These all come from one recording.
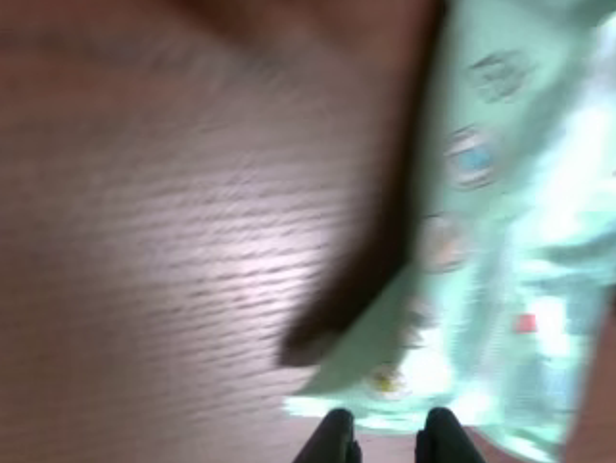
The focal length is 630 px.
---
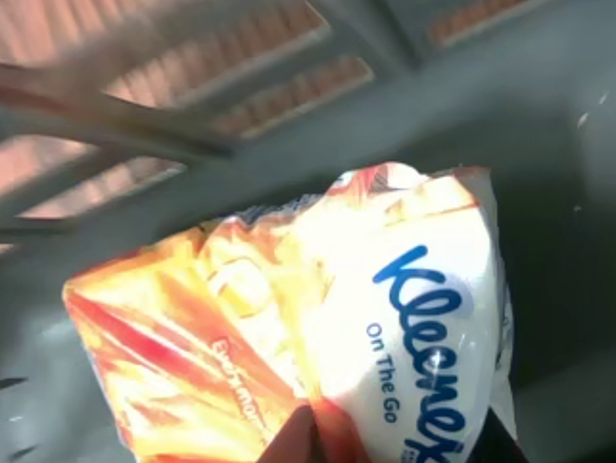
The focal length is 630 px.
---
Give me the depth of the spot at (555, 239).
roughly 11.1 cm
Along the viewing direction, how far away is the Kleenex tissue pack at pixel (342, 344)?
roughly 8.1 cm
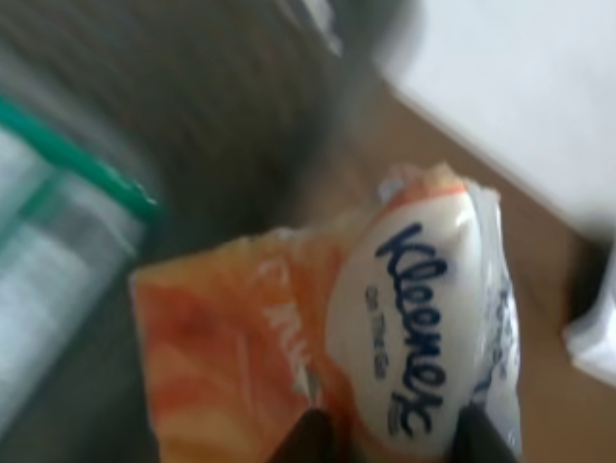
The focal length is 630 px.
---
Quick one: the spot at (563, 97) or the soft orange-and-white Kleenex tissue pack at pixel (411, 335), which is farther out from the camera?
the spot at (563, 97)
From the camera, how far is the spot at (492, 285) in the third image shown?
roughly 8.8 cm
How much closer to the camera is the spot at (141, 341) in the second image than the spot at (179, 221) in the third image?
33.9 cm
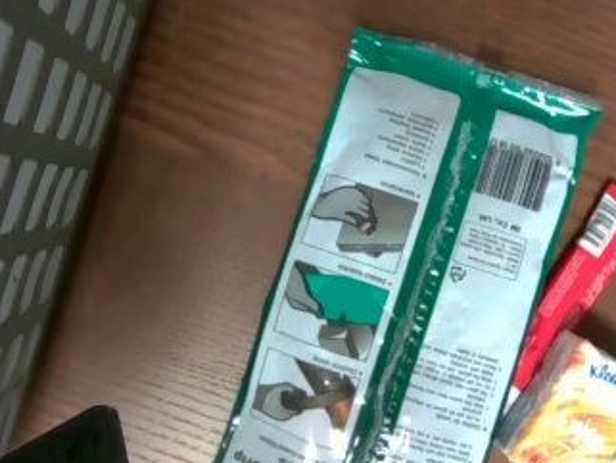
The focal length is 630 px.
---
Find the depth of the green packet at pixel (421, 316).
roughly 31.8 cm
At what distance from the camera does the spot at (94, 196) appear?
roughly 34.6 cm
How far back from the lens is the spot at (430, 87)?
roughly 32.3 cm
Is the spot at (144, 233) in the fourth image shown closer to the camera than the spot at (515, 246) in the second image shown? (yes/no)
no
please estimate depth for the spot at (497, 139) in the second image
roughly 11.1 cm
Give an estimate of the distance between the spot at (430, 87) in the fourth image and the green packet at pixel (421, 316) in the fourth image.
roughly 12.0 cm
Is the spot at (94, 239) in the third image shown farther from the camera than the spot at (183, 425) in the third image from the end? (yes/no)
yes
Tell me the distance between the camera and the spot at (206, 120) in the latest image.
roughly 34.3 cm
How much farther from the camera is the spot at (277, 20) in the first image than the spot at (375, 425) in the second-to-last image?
4.6 cm
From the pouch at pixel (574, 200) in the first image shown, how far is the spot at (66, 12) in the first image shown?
roughly 11.5 cm
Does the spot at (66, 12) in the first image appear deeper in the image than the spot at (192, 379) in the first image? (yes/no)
no
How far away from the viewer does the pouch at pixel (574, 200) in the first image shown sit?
roughly 13.9 cm
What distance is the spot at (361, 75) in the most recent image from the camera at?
roughly 32.7 cm
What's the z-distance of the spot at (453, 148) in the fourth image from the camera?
roughly 31.9 cm
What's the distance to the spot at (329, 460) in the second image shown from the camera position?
roughly 8.4 cm
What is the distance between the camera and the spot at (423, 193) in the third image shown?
roughly 9.2 cm
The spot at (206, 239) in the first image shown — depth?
roughly 15.6 cm
